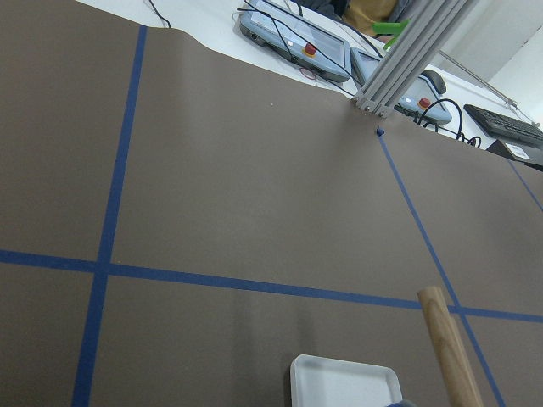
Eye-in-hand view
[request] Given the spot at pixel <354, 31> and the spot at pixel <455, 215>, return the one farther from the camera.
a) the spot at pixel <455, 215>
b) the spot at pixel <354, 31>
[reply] b)
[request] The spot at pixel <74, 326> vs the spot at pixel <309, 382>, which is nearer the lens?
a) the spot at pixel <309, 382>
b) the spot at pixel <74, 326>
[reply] b)
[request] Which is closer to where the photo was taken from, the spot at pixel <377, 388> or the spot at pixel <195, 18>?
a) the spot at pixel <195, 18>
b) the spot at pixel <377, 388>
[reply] b)
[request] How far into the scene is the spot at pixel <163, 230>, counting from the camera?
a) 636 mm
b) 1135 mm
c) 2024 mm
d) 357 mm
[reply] d)
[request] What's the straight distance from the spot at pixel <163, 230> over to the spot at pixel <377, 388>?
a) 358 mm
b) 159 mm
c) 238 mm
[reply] c)
